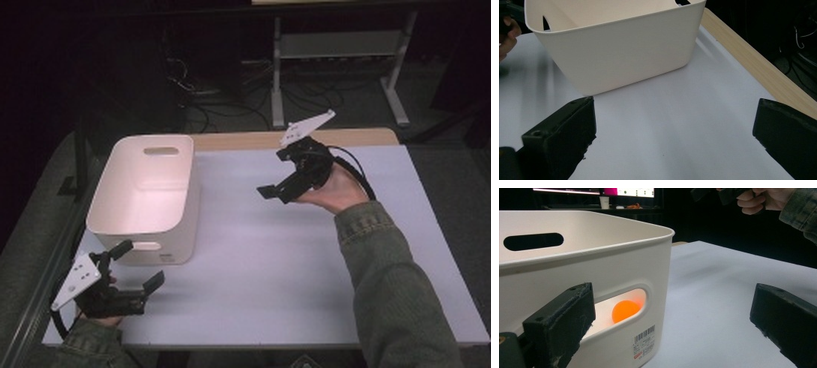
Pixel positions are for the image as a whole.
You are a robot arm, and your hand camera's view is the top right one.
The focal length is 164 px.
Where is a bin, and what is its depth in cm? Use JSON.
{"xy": [614, 41], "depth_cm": 22.8}
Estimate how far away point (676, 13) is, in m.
0.233
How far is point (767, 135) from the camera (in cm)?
7.8
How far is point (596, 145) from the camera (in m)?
0.258
